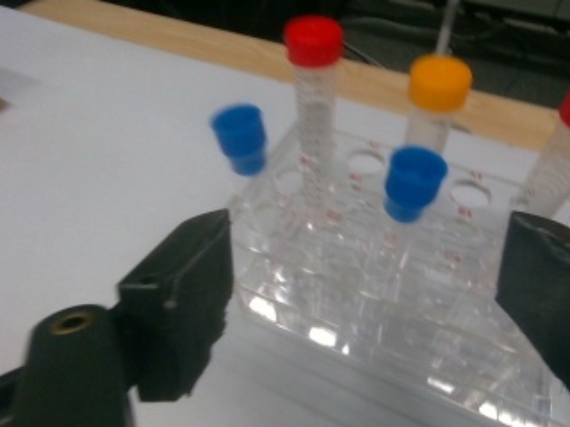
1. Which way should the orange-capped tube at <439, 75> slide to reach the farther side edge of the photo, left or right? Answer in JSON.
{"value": "left"}
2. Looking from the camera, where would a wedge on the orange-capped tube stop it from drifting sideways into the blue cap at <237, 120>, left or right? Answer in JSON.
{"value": "left"}
